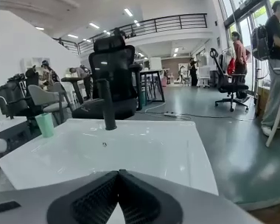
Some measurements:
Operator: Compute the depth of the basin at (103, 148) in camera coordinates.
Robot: 0.30 m
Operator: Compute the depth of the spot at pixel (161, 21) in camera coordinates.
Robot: 4.44 m
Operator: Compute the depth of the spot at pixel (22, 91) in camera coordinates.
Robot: 1.40 m
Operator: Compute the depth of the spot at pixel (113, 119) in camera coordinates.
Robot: 0.40 m
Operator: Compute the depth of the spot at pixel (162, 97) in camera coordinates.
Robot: 2.60 m
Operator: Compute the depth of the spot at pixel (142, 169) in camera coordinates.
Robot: 0.22 m
